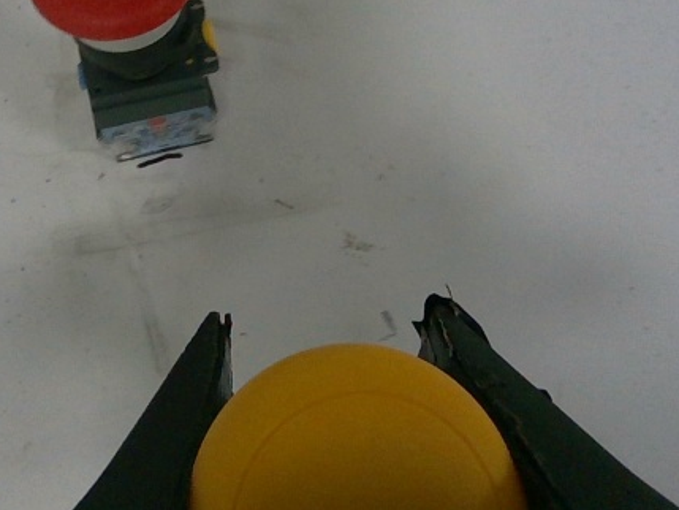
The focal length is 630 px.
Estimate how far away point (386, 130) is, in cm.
20.5
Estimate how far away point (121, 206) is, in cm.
19.5
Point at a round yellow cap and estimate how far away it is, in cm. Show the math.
Location: (352, 449)
Edges: (201, 448), (505, 448)
Size in the image = 505 - 201 = 304 px
True size ≈ 3.3 cm
Distance from the camera = focal length × true size / size in the image = 630 × 3.3 / 304 = 6.8 cm
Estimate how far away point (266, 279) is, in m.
0.187
